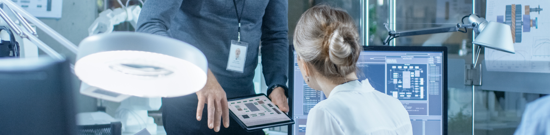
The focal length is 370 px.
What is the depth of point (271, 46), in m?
1.580
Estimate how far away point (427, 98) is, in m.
1.449
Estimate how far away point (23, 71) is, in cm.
45.3
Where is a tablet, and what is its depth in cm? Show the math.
Pixel: (257, 112)
Endpoints: (227, 103), (294, 121)
Apparent size = sqrt((294 - 227)**2 + (121 - 103)**2) = 69 px
Physical size ~ 23.6 cm
Distance from the camera = focal length * physical size / apparent size = 370 * 23.6 / 69 = 126.6 cm
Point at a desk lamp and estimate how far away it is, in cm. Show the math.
Pixel: (140, 65)
Endpoints: (76, 60), (206, 70)
Apparent size = sqrt((206 - 76)**2 + (70 - 60)**2) = 130 px
Physical size ~ 20.5 cm
Distance from the camera = focal length * physical size / apparent size = 370 * 20.5 / 130 = 58.3 cm
